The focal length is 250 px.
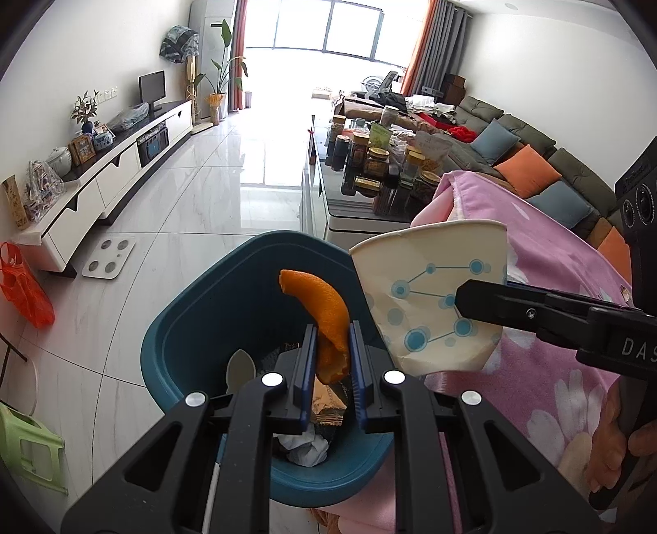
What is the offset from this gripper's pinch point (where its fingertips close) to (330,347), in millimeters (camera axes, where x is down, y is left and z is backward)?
(2, 0, 23)

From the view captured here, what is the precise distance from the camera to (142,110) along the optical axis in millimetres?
1291

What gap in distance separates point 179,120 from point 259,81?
7.887ft

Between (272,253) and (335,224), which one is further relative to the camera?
(335,224)

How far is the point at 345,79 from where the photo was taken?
137.53 inches

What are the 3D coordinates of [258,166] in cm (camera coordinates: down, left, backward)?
(-72.4, 54.6, -171.8)

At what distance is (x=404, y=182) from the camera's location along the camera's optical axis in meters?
0.878

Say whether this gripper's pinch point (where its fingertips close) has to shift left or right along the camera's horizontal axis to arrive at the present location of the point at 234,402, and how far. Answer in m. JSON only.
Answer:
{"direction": "left", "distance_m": 0.029}

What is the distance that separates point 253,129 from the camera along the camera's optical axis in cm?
230.9

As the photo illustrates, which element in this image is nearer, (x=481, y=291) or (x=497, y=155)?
(x=481, y=291)

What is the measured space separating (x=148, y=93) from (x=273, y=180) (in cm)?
152.0

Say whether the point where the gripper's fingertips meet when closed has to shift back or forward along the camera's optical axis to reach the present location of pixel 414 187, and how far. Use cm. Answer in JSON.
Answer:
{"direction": "forward", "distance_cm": 75.4}

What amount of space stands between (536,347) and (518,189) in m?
1.715

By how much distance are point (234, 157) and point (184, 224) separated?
89.0cm

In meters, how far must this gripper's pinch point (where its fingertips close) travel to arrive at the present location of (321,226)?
0.673

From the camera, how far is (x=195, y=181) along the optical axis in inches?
58.21

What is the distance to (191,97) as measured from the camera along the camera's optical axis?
6.404 feet

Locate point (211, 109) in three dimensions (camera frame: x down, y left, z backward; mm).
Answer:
(-1737, 1356, -2215)

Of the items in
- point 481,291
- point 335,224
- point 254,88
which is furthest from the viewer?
point 254,88

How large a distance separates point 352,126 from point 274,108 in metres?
2.514

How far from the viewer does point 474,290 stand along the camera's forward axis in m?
0.095

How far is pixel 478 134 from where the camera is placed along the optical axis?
1.791 meters

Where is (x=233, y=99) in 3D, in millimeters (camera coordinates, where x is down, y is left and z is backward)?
(-2105, 1259, -2538)

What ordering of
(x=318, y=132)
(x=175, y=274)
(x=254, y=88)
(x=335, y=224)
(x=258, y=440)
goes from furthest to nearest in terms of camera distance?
(x=254, y=88) > (x=318, y=132) > (x=175, y=274) > (x=335, y=224) > (x=258, y=440)

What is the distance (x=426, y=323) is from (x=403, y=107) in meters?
2.752

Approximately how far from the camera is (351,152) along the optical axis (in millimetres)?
919

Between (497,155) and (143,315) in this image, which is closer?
(143,315)
